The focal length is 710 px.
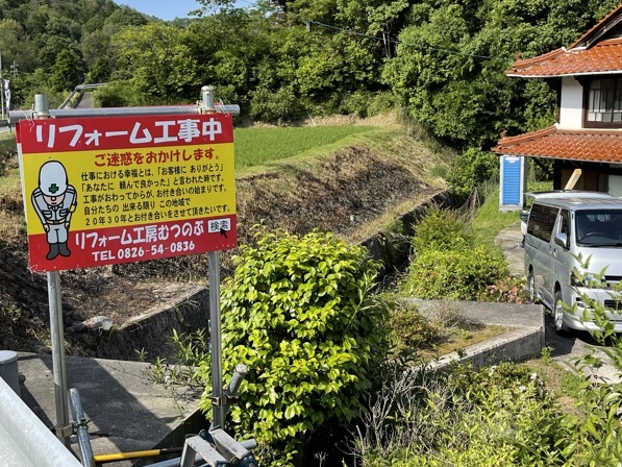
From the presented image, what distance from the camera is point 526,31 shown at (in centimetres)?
2846

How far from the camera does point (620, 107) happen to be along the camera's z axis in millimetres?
20624

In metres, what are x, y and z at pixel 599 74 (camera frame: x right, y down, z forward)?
(7.85, -4.35, 20.03)

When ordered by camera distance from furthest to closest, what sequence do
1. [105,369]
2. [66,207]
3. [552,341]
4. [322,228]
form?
[322,228] > [552,341] > [105,369] > [66,207]

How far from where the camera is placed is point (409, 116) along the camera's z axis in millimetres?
33037

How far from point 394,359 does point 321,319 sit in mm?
1801

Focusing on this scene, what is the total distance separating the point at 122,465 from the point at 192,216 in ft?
4.47

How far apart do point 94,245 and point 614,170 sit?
63.8 feet

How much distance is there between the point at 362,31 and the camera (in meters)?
36.6

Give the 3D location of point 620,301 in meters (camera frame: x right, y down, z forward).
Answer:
(1.75, 0.39, 4.18)

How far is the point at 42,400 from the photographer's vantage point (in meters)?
3.95

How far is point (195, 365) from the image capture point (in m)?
5.54

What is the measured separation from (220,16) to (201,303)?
33562mm

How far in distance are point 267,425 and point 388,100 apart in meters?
31.3

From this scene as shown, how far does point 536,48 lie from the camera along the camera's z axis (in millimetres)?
28523

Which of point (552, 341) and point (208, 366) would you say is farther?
point (552, 341)

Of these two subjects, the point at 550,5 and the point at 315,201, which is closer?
the point at 315,201

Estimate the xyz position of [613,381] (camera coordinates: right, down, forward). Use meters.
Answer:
(3.67, 1.80, 8.95)

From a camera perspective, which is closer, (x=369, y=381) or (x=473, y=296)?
(x=369, y=381)

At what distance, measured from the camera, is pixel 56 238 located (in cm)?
350

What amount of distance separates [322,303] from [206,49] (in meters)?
36.0

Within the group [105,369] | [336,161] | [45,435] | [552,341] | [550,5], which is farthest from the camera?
[550,5]

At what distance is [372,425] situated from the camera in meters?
5.13
